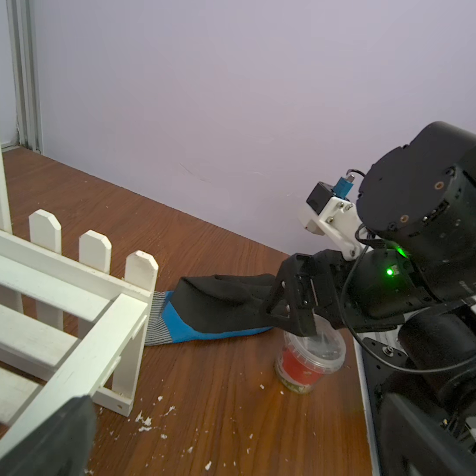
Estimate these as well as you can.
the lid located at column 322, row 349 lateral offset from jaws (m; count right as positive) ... 0.102
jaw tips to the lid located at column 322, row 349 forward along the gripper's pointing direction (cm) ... 17.1
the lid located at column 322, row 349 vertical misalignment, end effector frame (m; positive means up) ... -0.159
